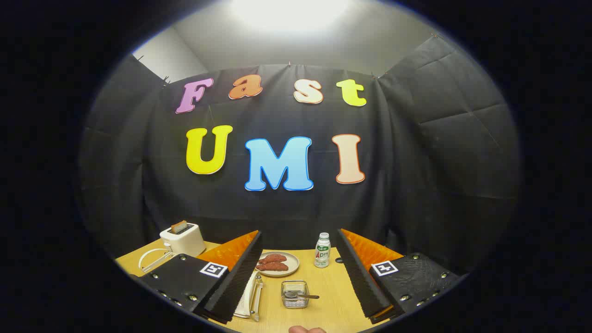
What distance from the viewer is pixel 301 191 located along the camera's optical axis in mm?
738

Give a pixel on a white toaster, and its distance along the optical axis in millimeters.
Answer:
[182, 238], 412 millimeters

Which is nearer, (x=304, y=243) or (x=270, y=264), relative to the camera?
(x=270, y=264)

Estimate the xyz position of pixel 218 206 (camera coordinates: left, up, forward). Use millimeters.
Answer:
(434, -205, 698)

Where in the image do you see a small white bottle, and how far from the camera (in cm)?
(323,249), 49.9 cm

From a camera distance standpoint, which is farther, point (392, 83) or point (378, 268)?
point (392, 83)

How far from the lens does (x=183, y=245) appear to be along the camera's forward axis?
0.398 m

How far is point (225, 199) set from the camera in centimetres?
70.5

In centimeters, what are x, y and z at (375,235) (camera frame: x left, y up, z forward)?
(-44.8, -43.3, 75.6)

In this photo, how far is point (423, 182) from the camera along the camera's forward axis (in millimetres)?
573

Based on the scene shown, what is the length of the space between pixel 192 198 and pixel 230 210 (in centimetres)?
25.3

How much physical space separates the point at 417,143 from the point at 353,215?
1.843ft

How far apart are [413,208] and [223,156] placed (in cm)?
105.1

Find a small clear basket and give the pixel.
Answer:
[295, 296]

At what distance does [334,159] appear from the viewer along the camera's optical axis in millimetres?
757

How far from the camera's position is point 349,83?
0.788 m

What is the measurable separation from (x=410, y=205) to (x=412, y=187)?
11.4cm

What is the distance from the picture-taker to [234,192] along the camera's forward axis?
2.334 feet

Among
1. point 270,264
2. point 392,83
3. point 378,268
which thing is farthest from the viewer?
point 392,83

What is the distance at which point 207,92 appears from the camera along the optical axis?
724 mm

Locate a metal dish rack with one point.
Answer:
(256, 298)

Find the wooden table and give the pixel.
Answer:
(330, 300)
